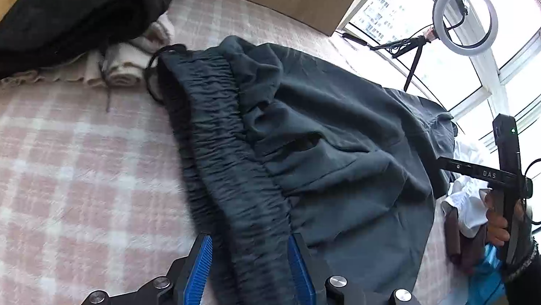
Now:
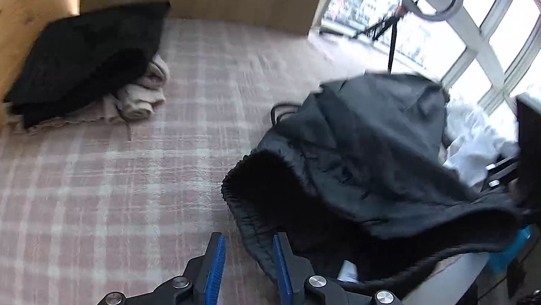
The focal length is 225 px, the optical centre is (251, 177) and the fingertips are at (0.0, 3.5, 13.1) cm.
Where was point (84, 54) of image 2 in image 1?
out of view
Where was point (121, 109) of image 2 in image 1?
[104, 70]
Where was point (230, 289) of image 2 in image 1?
out of view
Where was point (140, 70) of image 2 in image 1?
[139, 28]
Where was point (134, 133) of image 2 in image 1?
[116, 103]
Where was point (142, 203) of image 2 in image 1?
[108, 199]
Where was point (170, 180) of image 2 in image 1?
[149, 174]
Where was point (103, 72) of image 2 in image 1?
[95, 21]
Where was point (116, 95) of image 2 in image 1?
[104, 53]
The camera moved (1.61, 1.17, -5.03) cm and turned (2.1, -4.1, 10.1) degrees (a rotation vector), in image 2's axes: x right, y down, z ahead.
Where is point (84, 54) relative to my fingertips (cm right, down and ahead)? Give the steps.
Same point in image 1: out of view, so can't triangulate
Depth by eye ≈ 17.6 cm
Right of the camera ≈ -19.3 cm
Down from the camera ≈ -14.1 cm
From the fingertips = (right, down, depth) - fingertips = (-19.3, -14.1, 17.6) - (0.0, 3.5, 13.1) = (-19.3, -17.6, 4.5) cm
Between the fingers? no
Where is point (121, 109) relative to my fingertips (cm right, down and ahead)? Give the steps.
Same point in image 1: (104, 70)
Lens distortion: too large to triangulate
Depth by eye ≈ 20.8 cm
Right of the camera ≈ -14.3 cm
Down from the camera ≈ -7.4 cm
From the fingertips = (right, down, depth) - fingertips = (-14.3, -7.4, 20.8) - (0.0, 3.5, 13.1) = (-14.3, -10.9, 7.7) cm
Between the fingers? no
